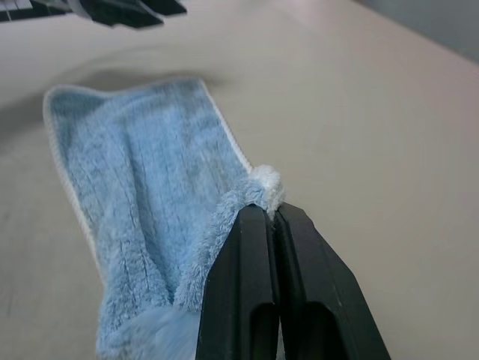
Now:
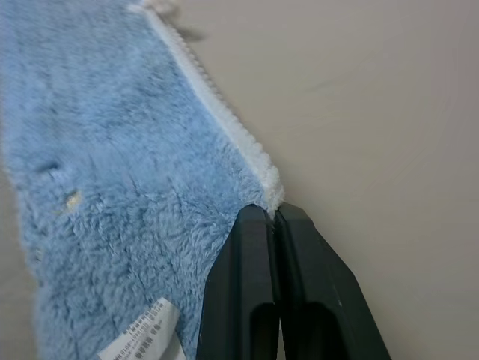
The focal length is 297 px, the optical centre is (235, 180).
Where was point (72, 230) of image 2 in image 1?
out of view
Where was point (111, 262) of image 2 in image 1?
out of view
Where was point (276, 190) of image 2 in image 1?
moved
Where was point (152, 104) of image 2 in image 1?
hidden
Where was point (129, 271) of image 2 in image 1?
out of view
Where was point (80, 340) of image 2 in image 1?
out of view
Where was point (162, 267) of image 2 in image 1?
out of view
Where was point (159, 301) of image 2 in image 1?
out of view
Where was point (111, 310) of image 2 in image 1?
out of view
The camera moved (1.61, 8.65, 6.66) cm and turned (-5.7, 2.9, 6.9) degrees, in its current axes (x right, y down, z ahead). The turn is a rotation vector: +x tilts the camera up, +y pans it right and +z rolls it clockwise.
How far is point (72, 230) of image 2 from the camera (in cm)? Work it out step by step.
In image 1: out of view, so can't triangulate
Estimated depth ≈ 9.2 cm
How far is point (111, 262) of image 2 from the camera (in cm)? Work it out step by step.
In image 1: out of view, so can't triangulate
Estimated depth ≈ 9.1 cm
